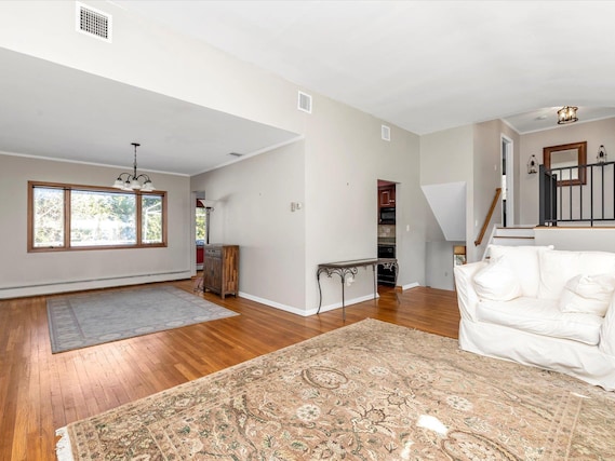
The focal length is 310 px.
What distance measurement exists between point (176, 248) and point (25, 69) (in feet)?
17.6

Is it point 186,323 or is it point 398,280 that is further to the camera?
point 398,280

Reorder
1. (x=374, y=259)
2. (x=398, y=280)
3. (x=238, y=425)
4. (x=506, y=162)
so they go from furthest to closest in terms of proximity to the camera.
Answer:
(x=506, y=162)
(x=398, y=280)
(x=374, y=259)
(x=238, y=425)

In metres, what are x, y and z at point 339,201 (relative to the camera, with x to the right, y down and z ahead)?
(0.52, -0.47, 4.92)

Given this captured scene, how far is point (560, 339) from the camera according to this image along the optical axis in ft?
8.39

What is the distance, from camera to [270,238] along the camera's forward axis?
502cm

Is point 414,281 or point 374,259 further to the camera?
point 414,281

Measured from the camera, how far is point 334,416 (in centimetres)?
200

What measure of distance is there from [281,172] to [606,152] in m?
6.85

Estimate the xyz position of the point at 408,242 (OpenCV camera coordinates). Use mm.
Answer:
(2044, 240, 6251)

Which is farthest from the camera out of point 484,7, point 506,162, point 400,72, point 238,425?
point 506,162

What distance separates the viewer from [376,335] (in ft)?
11.7

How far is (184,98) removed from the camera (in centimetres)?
323

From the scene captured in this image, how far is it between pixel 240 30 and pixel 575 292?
3.98 metres

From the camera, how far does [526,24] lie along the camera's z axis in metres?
2.84

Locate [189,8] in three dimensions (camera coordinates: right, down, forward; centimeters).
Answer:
(-105, -199, 279)

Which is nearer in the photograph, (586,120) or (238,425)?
(238,425)

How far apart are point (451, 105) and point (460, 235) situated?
9.56 feet

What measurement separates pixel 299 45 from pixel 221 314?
3.60 metres

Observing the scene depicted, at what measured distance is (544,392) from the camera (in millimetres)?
2272

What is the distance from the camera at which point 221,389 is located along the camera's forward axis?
2370 millimetres

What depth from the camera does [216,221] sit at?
6.55 meters

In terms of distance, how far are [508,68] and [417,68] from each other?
3.51 ft
